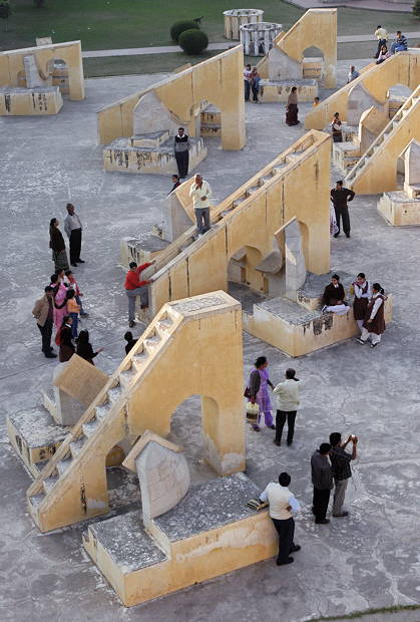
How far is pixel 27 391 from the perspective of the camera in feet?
54.7

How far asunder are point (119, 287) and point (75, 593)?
8887 mm

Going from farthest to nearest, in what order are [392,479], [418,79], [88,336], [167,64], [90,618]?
[167,64]
[418,79]
[88,336]
[392,479]
[90,618]

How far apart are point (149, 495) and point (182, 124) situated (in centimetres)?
1720

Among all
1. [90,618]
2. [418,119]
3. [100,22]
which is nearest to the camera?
[90,618]

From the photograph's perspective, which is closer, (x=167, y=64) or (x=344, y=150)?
(x=344, y=150)

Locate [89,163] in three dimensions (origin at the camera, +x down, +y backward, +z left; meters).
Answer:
(-3.93, -28.33, 3.20)

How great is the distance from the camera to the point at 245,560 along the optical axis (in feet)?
41.7

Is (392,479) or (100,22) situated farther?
(100,22)

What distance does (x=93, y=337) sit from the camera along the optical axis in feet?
60.3

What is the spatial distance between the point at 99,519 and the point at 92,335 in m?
5.36

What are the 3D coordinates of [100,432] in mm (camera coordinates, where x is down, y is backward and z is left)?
(1524, -13336, 1367)

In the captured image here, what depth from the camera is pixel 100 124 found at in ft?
95.5

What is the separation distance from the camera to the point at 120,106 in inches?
1131

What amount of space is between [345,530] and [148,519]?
8.27 feet

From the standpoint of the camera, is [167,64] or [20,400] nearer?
[20,400]

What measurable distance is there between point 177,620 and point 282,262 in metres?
8.26

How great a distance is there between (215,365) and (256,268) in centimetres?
589

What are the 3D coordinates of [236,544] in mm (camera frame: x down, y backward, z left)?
(2745, -12555, -307)

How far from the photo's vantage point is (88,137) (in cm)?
3064

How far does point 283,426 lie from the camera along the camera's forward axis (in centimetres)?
1485

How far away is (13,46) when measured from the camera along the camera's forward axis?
42.0m

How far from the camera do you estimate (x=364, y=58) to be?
3828 cm
